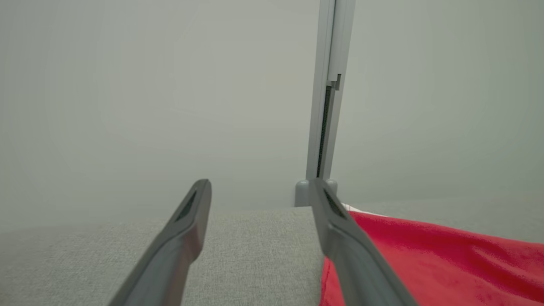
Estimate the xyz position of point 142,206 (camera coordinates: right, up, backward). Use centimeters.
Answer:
(-33.7, -13.9, -62.2)

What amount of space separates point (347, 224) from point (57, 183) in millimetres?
737

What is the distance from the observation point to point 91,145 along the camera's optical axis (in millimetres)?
548

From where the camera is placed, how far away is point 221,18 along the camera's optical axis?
1.625 ft

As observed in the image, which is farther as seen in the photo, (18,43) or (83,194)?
(83,194)

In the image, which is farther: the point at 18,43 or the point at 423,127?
the point at 423,127

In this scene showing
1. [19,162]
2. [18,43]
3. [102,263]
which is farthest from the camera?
[19,162]

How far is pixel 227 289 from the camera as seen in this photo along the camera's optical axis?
0.661 ft

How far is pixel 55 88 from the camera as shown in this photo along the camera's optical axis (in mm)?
496

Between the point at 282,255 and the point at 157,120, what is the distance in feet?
1.449

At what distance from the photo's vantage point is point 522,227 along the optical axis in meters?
0.297

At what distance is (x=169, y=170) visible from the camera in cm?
59.6

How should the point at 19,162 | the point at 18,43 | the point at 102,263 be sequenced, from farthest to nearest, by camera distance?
1. the point at 19,162
2. the point at 18,43
3. the point at 102,263

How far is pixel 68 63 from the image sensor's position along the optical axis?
1.588 feet

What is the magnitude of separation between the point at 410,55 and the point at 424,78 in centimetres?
6.9

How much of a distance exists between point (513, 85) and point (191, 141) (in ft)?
2.670

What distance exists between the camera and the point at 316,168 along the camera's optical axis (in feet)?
2.143

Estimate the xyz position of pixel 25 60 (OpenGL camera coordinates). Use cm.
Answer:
(-49.3, 18.7, -47.0)

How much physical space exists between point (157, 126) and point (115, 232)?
0.323 meters

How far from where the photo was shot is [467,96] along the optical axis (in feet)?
2.029

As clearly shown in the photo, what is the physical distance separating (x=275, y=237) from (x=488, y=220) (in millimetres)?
280

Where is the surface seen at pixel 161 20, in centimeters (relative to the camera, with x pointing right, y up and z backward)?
(-21.3, 25.7, -48.2)
